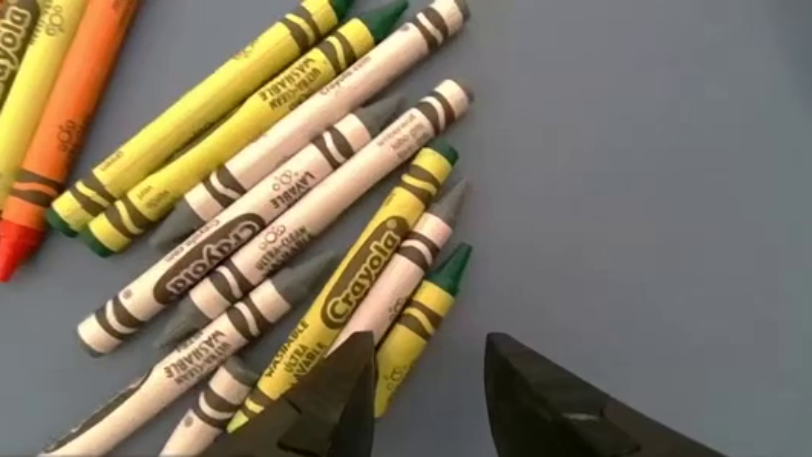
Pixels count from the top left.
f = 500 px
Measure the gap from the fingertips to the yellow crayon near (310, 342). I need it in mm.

28 millimeters.

